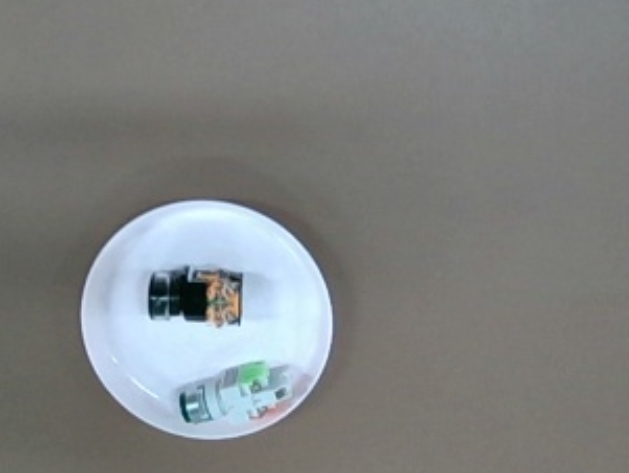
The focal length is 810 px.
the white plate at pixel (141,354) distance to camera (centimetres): 61
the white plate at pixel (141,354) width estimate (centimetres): 18
